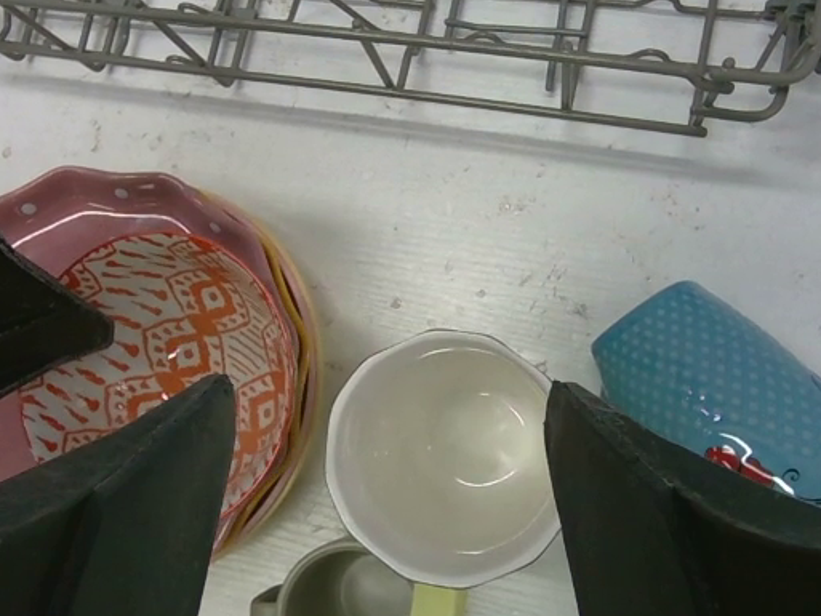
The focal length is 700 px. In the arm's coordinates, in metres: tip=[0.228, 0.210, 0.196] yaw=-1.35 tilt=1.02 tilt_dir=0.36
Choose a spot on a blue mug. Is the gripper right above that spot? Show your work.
Blue mug: pixel (704, 380)
Going straight down, the gripper lands at: (450, 394)
Error right in the picture: about 0.089 m
Error up in the picture: about 0.005 m
Picture right, in the arm's axes = (cos(yaw), sin(yaw)) = (cos(-1.35), sin(-1.35)) = (0.219, -0.976)
Picture up, in the arm's axes = (-sin(yaw), cos(yaw)) = (0.976, 0.219)
Move = error right * picture right + error up * picture up = 0.089 * (0.219, -0.976) + 0.005 * (0.976, 0.219) = (0.024, -0.086) m
Target = tip + move = (0.228, 0.210) + (0.024, -0.086) = (0.252, 0.124) m
Distance to move = sqrt(0.024^2 + (-0.086)^2) = 0.089 m
Lined up (within 0.02 m)? 0.089 >= 0.02, so no
